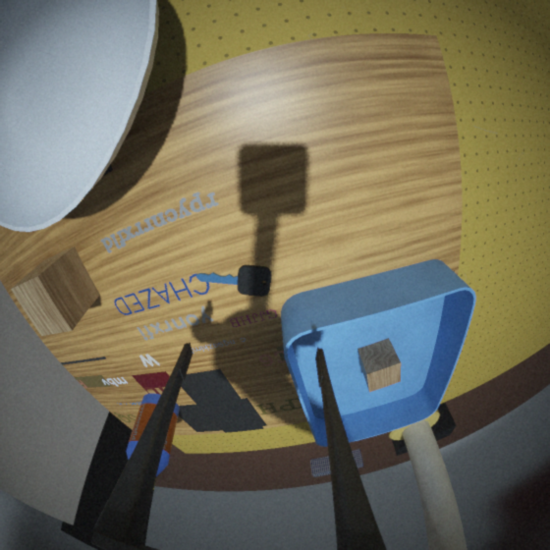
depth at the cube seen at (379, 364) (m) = 0.210
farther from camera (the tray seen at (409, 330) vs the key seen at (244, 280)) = tray
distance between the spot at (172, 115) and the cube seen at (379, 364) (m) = 0.252
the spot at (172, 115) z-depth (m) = 0.133
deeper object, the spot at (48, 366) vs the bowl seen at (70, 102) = spot at (48, 366)
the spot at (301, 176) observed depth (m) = 0.157
